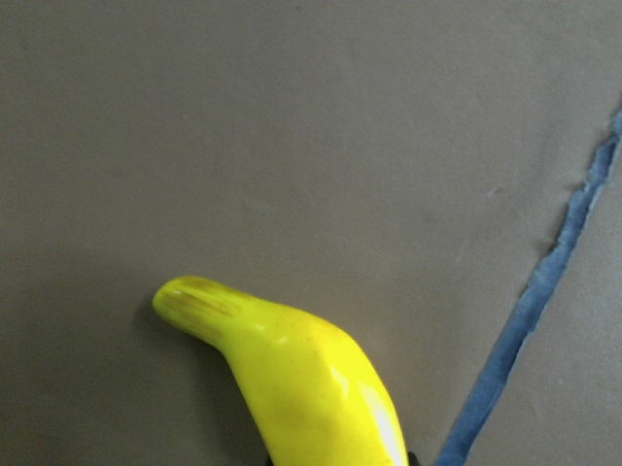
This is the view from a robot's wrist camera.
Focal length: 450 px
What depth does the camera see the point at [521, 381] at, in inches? 6.0in
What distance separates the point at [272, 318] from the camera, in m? 0.124m
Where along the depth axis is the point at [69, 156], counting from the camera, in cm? 13.8cm
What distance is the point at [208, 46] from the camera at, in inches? 5.4in
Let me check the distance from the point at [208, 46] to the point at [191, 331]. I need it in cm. 8.6cm
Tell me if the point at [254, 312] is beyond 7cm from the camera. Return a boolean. true
